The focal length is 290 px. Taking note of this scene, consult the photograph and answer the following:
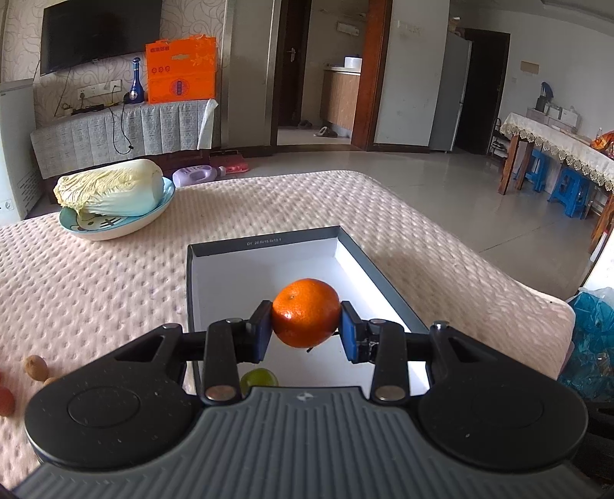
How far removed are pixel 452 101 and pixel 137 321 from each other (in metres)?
3.556

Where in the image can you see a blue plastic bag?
(593,338)

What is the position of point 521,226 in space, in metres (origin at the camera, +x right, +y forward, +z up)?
(1.599, 1.678, 0.100)

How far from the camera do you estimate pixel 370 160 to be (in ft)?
8.076

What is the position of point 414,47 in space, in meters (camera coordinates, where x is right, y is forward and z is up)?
(1.052, 2.155, 1.861)

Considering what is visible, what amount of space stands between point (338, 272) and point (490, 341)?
0.615 feet

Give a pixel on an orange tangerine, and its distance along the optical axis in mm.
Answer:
(306, 313), 130 mm

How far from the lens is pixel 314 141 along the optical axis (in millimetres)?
2766

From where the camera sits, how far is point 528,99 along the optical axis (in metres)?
2.663

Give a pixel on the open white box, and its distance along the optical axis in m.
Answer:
(261, 265), 0.309 m

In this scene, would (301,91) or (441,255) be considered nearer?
(441,255)

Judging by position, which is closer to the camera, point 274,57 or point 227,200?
point 227,200

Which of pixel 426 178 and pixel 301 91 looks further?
pixel 301 91

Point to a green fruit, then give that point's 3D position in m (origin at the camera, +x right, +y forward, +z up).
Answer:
[259, 378], at (-0.031, 0.177, -0.094)

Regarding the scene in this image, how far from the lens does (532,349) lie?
217 millimetres

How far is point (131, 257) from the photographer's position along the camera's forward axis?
0.312m

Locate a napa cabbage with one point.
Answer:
[111,186]

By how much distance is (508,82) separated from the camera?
287.2 centimetres

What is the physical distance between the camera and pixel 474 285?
318 millimetres

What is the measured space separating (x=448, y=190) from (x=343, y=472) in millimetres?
2372

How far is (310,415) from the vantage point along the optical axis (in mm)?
50

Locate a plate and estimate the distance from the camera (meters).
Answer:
[115,227], 0.311 meters

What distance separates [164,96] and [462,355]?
176.4 cm
